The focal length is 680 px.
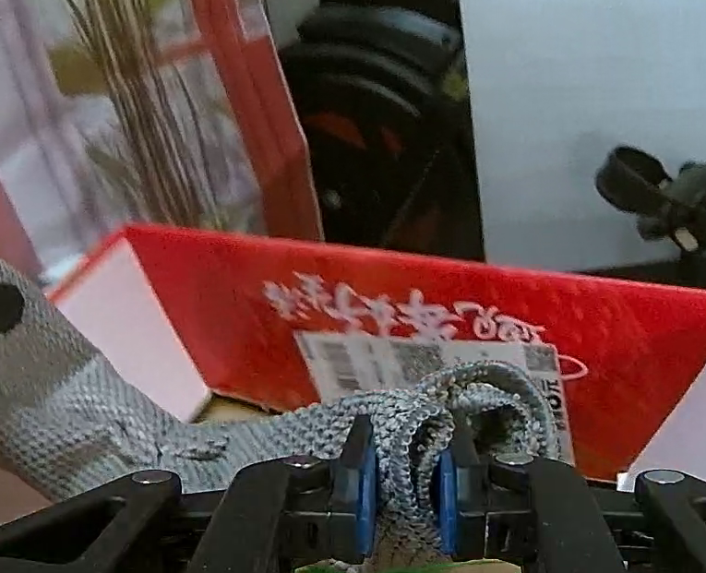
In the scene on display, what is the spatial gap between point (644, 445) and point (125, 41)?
23.65 inches

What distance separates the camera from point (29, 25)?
1.796 feet

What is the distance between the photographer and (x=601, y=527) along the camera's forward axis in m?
0.07

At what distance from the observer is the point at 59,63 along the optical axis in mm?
584

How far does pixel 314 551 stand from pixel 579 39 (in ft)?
2.45

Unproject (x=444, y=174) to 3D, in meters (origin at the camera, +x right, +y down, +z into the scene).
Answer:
(0.122, -0.150, 0.912)

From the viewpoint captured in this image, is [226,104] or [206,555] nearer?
[206,555]

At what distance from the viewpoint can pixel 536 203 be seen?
0.76 metres

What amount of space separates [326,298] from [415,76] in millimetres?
611

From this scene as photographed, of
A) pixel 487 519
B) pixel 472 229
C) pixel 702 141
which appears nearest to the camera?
pixel 487 519

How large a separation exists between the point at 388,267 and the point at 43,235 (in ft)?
1.48

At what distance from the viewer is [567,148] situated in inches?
28.87

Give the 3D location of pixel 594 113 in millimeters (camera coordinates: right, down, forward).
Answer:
(269, -194, 722)

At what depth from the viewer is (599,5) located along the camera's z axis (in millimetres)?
712

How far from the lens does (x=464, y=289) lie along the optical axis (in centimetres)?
27.7

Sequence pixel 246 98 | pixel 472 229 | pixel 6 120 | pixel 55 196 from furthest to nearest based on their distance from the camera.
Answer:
1. pixel 472 229
2. pixel 246 98
3. pixel 55 196
4. pixel 6 120

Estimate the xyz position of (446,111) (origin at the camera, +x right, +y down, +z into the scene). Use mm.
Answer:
(117, -224, 856)

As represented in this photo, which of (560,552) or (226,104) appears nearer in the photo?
(560,552)

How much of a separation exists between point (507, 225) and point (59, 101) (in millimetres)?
505

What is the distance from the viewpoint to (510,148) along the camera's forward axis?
0.75 m

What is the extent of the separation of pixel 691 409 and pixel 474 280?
100 millimetres

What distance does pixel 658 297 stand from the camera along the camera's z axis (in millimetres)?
236

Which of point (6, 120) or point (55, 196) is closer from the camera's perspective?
point (6, 120)
